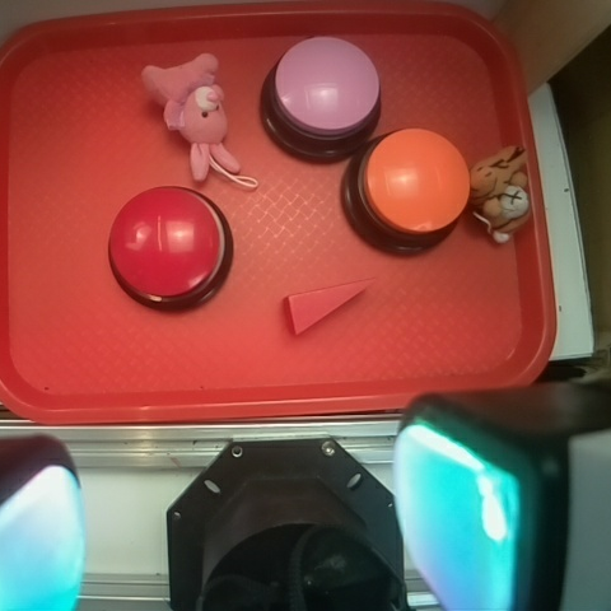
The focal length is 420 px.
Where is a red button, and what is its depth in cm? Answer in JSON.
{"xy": [169, 246], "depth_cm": 27.1}
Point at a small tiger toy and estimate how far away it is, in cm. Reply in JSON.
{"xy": [500, 190], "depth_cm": 27.6}
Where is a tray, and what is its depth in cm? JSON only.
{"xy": [23, 382], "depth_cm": 29.2}
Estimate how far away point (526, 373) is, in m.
0.291
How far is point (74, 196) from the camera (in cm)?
30.5
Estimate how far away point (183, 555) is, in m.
0.267
